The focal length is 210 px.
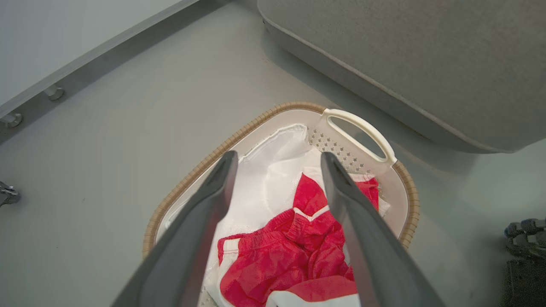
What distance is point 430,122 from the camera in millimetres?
337

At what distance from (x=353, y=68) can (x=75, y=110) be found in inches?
25.74

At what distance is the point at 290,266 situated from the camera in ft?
0.81

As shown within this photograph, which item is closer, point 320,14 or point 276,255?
point 276,255

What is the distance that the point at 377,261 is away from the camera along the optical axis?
0.07 meters

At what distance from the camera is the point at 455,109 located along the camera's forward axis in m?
0.30

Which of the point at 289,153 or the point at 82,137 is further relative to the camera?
the point at 82,137

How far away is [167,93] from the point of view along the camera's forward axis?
1.705ft

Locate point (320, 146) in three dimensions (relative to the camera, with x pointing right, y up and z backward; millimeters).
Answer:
(81, 27, -356)

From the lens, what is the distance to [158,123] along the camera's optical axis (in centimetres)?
48.5

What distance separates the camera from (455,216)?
39.0 centimetres

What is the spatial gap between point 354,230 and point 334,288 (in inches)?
6.73

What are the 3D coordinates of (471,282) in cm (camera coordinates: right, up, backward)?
(33.1, -20.1, -32.4)

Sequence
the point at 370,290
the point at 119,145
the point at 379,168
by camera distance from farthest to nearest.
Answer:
the point at 119,145 → the point at 379,168 → the point at 370,290

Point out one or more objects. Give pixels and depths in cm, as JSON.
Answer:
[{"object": "clothing", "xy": [273, 255], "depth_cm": 25.1}]

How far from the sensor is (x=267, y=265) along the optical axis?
0.803 feet

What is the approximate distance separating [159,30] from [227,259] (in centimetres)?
68.8

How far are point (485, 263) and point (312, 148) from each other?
369 mm
